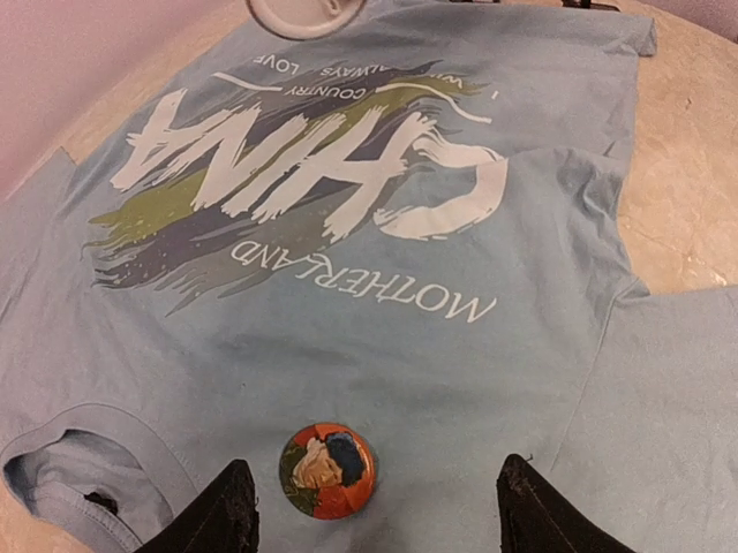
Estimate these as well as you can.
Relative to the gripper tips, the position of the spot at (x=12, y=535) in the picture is lower.
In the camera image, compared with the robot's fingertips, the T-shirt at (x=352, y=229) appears higher.
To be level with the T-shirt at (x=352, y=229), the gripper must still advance 0.156m.
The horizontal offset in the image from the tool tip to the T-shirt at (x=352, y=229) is 0.010m to the left.
